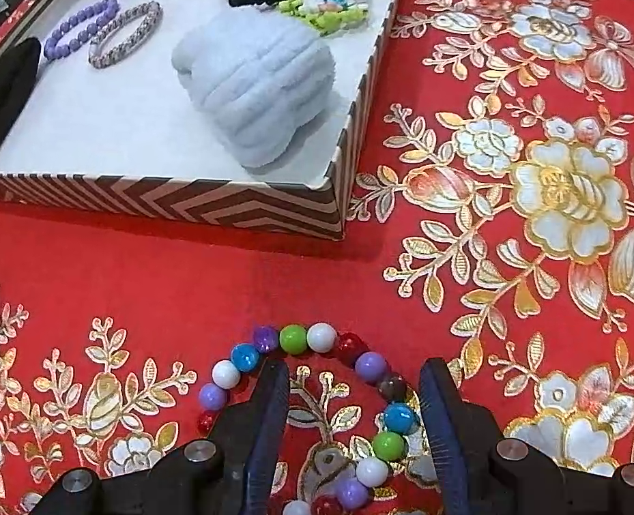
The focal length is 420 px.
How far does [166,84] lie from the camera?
0.680ft

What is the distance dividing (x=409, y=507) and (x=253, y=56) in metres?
0.157

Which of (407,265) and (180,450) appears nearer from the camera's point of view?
(180,450)

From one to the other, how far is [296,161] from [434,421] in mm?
112

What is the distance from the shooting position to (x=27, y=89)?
0.246 meters

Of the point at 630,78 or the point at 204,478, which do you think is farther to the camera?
the point at 630,78

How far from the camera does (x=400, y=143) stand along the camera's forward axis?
163 mm

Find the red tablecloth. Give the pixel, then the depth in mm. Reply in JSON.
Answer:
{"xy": [581, 120], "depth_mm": 150}

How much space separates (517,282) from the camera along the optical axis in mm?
131

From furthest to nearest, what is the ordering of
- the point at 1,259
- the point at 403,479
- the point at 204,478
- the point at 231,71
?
1. the point at 1,259
2. the point at 231,71
3. the point at 403,479
4. the point at 204,478

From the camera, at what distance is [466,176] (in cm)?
15.1

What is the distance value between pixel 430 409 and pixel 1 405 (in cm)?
19.6

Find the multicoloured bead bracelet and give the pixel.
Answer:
(315, 421)

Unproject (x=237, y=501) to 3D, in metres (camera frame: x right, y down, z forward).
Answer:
(-0.016, 0.045, 0.068)

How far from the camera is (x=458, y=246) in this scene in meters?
0.140

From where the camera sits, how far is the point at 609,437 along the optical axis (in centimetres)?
10.2

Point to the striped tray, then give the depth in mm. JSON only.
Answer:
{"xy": [125, 188], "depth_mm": 142}

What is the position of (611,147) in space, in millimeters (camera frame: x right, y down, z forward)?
(123, -47, 142)

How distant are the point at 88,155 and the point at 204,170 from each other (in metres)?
0.082

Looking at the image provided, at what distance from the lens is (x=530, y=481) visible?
0.206 feet

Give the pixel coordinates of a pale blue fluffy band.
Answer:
[258,86]
